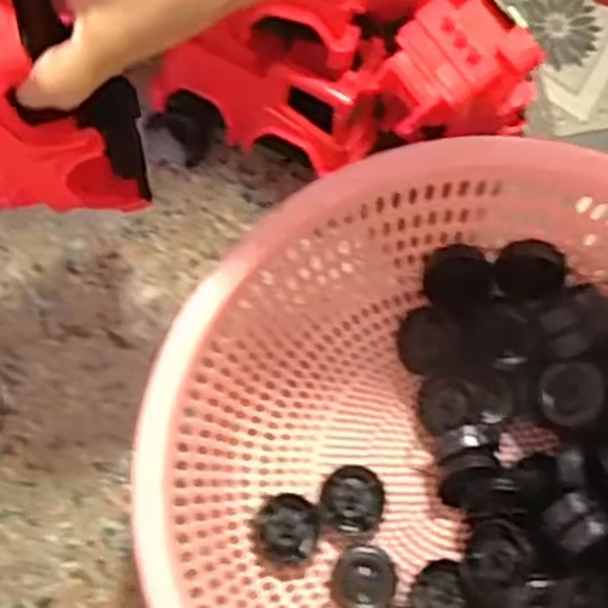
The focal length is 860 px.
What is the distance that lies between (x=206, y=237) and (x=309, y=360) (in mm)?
121

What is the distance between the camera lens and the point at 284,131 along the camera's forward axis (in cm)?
58.6

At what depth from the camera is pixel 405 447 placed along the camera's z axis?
1.987 ft

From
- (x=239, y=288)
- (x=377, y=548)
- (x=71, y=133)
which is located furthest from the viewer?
(x=377, y=548)

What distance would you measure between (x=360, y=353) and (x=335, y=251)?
9.1 cm

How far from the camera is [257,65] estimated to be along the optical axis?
56.5 cm

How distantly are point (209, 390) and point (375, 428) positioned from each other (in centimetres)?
14.0

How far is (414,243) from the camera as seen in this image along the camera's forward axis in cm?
58.4

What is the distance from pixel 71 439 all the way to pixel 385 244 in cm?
26.0

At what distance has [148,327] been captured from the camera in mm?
627

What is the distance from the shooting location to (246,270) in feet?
1.634

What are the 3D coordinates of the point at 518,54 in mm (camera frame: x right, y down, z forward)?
(124, -144, 506)

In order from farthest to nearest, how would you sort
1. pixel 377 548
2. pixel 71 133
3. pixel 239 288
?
pixel 377 548, pixel 239 288, pixel 71 133

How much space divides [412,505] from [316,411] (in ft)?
0.306

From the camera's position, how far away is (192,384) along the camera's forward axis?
1.655 feet

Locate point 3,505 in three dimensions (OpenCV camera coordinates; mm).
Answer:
(-211, 142, 600)

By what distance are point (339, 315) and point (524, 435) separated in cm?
15.4

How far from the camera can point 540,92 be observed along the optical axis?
1.338 meters

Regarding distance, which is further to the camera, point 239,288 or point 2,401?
point 2,401

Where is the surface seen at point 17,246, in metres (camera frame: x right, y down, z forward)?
(-0.211, -0.042, 0.637)

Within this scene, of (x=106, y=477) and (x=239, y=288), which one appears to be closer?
(x=239, y=288)

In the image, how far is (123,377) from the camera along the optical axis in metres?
0.616
